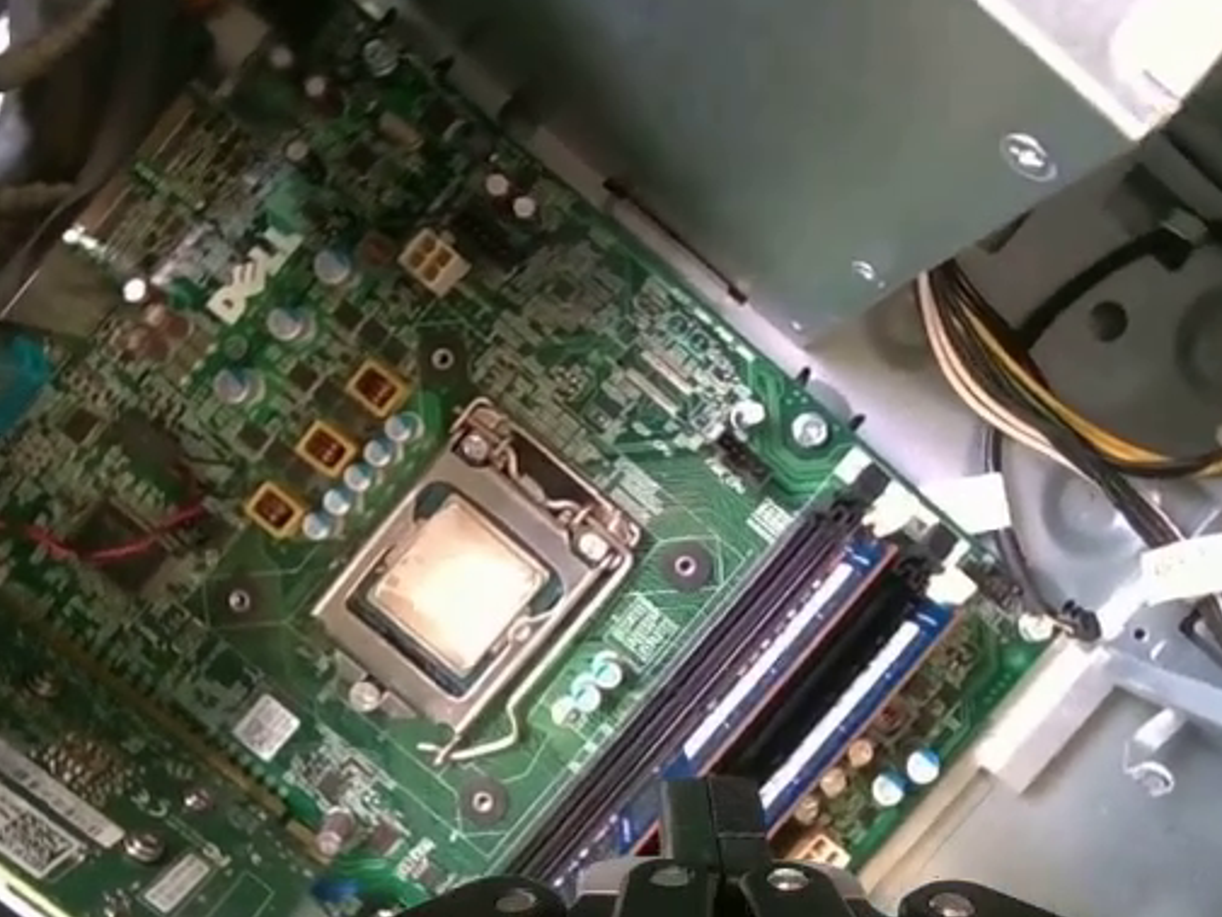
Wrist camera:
Width-wise, the processor socket @ <502, 552> comes in at 0.068m.
